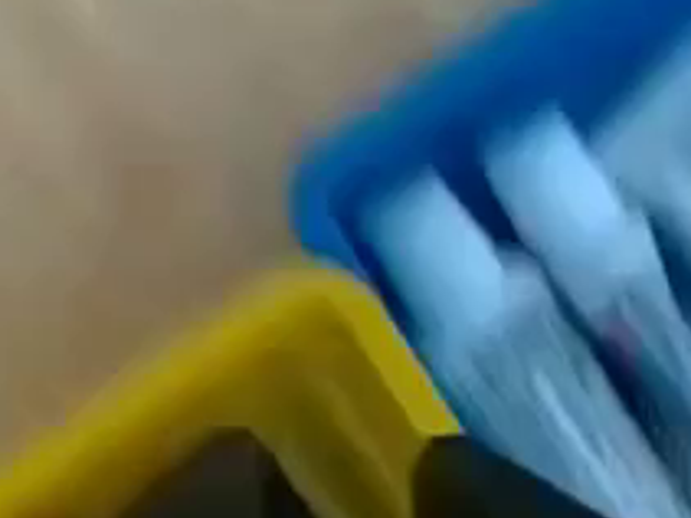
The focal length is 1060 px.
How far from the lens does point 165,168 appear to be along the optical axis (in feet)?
0.593

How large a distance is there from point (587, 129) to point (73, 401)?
0.313ft

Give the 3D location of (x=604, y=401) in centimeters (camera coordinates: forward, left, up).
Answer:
(17.7, -4.1, -2.3)

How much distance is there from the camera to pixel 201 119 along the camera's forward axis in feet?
0.598

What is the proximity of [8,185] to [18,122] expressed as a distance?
10mm

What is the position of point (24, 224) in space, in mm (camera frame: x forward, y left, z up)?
(175, 54, 6)

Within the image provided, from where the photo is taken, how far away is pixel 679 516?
18.2 cm

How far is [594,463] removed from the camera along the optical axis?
0.174 metres

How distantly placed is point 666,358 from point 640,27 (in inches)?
2.10

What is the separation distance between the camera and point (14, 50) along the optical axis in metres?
0.174

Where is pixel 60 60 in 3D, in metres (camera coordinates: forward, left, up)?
(0.176, 0.048, 0.033)

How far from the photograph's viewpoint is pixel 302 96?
7.35 inches

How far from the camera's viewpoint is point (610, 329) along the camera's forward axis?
0.176m

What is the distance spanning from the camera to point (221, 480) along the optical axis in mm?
91

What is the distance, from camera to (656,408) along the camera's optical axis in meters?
0.181

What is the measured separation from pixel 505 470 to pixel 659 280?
0.091 m
